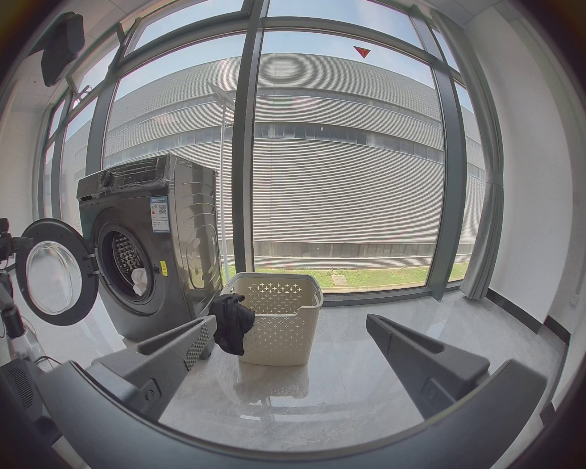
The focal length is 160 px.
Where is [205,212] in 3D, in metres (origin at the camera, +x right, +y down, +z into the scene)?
(-0.383, -0.098, 0.647)

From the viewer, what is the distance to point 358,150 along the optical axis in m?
0.83

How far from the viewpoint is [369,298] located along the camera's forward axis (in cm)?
104.1

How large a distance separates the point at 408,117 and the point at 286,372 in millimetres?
1559

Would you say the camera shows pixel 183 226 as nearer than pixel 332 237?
Yes

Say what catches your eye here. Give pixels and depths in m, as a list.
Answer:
- black garment [231, 323]: 0.463 m

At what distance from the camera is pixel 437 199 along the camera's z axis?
91.2 cm

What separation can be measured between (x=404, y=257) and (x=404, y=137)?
2.669 feet

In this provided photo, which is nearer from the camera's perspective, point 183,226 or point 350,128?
point 183,226

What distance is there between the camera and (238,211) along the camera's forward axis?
805 mm

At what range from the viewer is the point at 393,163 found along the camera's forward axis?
2.790ft

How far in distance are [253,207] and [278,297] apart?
508 millimetres

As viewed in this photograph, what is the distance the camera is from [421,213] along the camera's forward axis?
92.8cm

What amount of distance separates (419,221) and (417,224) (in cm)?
3.3

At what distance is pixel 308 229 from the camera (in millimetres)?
928

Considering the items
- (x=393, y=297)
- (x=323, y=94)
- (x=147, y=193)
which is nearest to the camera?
(x=147, y=193)

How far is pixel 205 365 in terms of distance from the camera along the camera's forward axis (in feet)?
1.82

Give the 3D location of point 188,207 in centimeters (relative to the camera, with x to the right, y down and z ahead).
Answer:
(-37.2, -9.9, 50.5)
